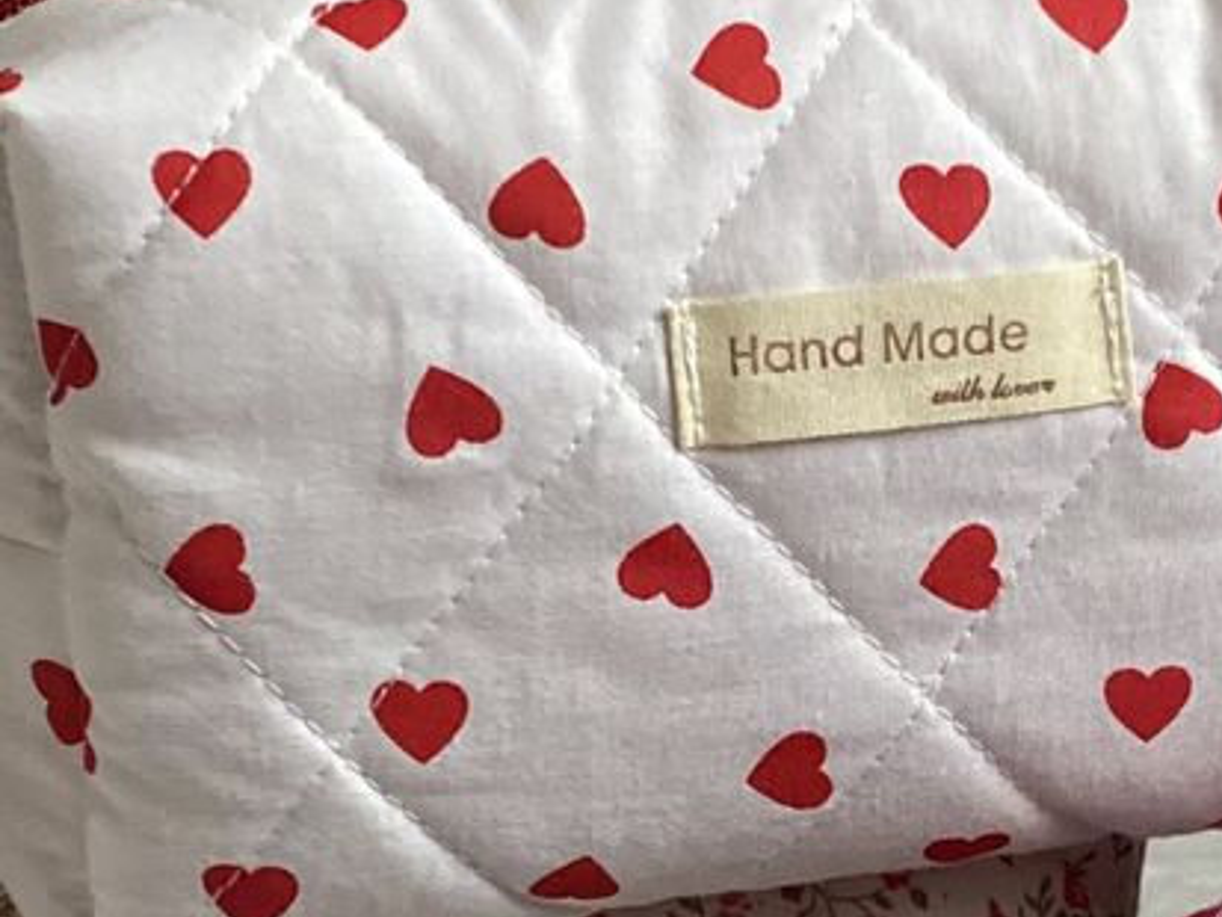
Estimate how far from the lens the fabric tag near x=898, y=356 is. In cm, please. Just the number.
59.9
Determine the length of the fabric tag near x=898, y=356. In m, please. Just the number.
0.050
